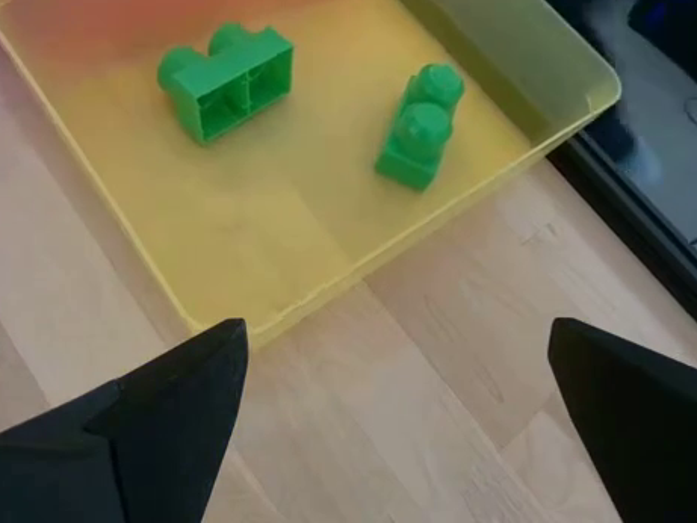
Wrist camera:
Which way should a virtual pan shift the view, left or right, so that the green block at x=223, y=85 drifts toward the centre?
left
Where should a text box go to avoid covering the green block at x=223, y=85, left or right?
right
